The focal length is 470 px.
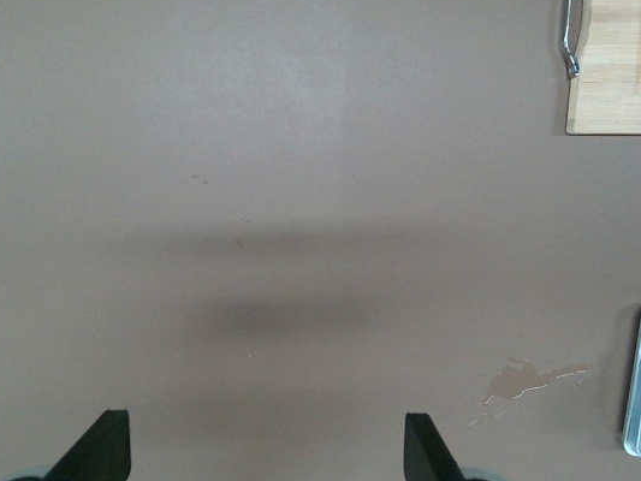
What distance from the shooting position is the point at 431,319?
1.875 ft

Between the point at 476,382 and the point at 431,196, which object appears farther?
the point at 476,382

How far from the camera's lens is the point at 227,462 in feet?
1.942

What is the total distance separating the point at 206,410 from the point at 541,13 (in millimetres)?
597

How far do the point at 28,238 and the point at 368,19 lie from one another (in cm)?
45.1

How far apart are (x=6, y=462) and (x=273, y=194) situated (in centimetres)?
48.8

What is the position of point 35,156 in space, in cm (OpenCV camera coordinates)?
(-31.6, -9.3, 50.0)

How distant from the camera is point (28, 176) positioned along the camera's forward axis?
50.3 cm

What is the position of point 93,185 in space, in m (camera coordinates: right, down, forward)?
(-0.256, -0.062, 0.511)

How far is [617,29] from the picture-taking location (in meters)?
0.509

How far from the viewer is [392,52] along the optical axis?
50.6 centimetres

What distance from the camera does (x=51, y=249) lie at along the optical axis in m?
0.521

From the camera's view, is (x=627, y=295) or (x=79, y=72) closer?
(x=79, y=72)

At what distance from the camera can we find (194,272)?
21.22 inches

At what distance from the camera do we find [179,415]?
0.574m

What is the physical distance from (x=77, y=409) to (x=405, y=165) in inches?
19.64

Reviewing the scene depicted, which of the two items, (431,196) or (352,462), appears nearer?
(431,196)

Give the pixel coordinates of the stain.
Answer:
[524,380]
